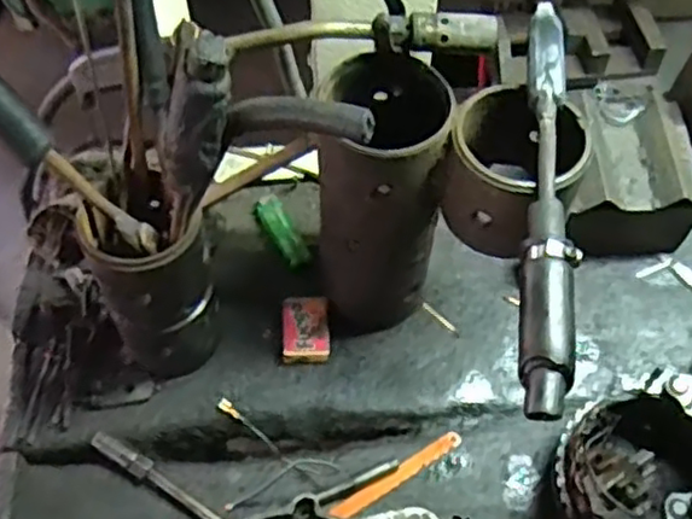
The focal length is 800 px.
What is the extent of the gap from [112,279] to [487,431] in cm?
31.3

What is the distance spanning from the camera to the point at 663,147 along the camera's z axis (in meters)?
0.666

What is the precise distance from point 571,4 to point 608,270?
0.462m

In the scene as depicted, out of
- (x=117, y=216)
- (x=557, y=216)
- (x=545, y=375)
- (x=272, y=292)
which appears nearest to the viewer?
(x=545, y=375)

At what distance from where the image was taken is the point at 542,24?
0.510 meters

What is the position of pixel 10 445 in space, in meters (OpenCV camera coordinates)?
(-0.258, 0.144, 0.627)

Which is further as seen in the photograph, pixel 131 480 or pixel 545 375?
pixel 131 480

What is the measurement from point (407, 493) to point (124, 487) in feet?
0.710

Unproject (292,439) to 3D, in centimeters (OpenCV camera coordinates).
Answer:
(-4.4, 15.0, 66.4)

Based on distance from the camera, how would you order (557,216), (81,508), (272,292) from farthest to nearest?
1. (272,292)
2. (81,508)
3. (557,216)

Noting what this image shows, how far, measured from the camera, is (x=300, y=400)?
2.136 feet

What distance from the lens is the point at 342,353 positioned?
670mm

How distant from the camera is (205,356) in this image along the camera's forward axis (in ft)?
2.163

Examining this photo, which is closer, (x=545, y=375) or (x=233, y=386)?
(x=545, y=375)

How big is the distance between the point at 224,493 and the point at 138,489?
0.066 meters

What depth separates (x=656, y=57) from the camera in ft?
3.269

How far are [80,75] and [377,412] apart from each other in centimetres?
34.2

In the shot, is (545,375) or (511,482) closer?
(545,375)

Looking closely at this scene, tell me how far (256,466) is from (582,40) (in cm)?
68.3

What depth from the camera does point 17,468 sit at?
2.051 feet

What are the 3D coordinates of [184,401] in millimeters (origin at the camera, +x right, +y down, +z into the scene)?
(-130, 114, 650)

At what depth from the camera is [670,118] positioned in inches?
27.23

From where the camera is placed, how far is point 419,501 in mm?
617
